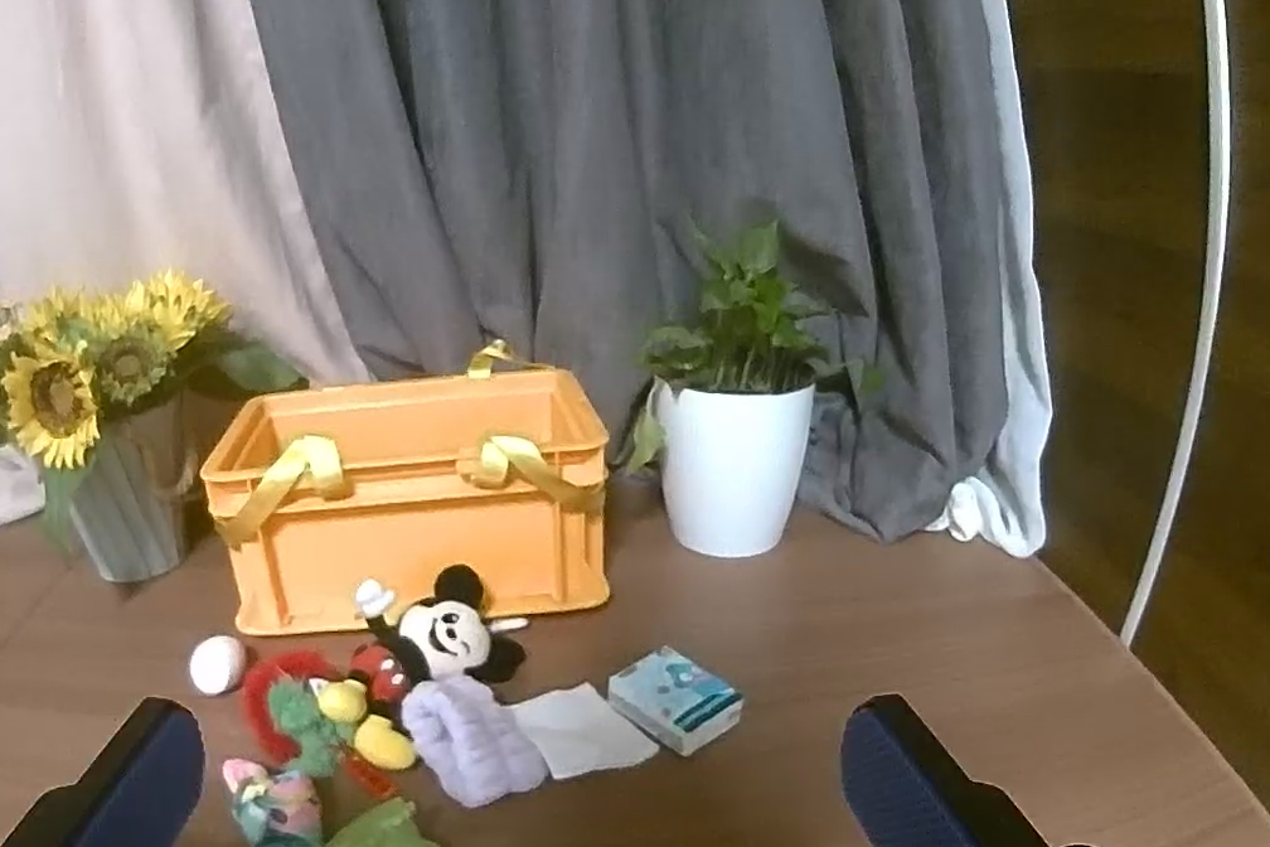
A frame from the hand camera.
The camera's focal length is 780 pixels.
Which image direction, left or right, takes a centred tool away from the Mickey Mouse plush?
right

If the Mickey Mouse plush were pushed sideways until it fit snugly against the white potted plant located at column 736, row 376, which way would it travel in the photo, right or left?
right

